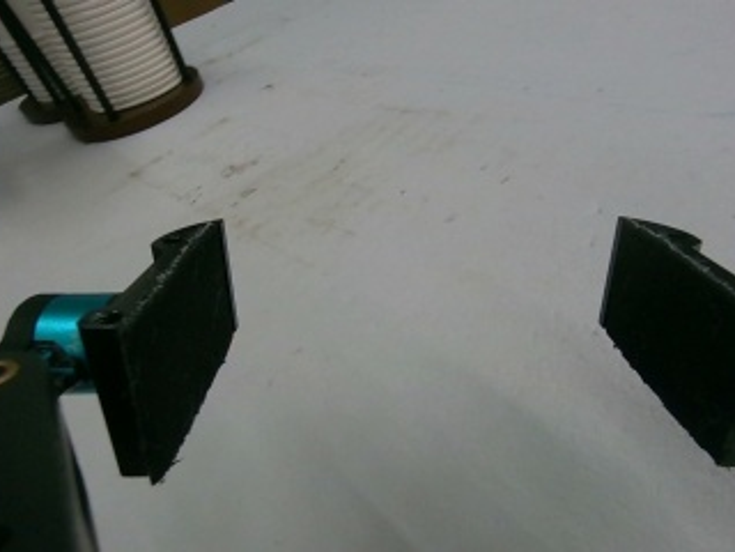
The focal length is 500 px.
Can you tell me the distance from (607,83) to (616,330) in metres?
0.19

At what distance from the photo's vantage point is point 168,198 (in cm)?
26.9

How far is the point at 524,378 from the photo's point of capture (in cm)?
13.8

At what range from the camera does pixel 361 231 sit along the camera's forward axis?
0.21 meters

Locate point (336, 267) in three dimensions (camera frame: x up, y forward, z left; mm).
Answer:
(3, 193, 12)

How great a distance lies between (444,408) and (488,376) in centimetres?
1.6

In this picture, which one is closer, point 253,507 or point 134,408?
point 134,408

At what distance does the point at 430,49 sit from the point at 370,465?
297mm

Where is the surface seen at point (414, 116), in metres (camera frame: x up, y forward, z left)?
(0.087, 0.271, -0.026)

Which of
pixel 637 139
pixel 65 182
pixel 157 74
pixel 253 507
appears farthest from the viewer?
pixel 157 74

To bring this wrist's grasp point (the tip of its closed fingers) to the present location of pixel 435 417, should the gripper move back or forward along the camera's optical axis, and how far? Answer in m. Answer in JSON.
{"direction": "forward", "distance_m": 0.024}

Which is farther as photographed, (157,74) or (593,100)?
(157,74)

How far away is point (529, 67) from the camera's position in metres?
0.28

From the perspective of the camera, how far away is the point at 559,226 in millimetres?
179

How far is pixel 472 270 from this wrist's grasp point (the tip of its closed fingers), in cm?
6.7

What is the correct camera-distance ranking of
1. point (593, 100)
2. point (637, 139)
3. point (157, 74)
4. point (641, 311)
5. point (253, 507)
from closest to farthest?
point (641, 311), point (253, 507), point (637, 139), point (593, 100), point (157, 74)

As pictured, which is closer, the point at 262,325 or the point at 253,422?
the point at 253,422

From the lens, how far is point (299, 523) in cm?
12.4

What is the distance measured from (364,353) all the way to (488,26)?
28.8 centimetres

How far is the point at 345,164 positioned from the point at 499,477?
0.17 meters

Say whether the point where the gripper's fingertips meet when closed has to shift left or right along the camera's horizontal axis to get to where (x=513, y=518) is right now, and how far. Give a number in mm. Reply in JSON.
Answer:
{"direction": "right", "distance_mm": 22}

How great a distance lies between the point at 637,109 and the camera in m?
0.22

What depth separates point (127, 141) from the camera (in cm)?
34.8

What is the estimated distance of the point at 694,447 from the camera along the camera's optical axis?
0.11 metres

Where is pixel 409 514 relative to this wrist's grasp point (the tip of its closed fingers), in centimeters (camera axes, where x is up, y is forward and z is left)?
(-5.0, 0.7, 0.1)

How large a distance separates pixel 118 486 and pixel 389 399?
0.269 ft

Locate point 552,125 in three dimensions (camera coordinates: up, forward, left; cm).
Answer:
(7.0, 23.1, -8.7)
